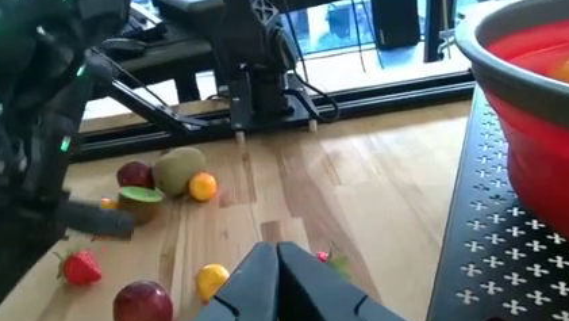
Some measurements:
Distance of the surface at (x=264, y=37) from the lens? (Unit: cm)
Approx. 59 centimeters.
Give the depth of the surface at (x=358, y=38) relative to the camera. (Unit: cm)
Approx. 354 centimeters.
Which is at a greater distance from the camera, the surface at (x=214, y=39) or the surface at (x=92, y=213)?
The surface at (x=214, y=39).
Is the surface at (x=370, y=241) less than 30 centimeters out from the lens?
No.
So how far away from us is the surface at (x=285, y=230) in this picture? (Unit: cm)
Approx. 45 centimeters.
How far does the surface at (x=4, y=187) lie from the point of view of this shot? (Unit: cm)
Approx. 29 centimeters.
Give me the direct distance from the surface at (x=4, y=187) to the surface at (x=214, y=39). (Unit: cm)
Approx. 68 centimeters.
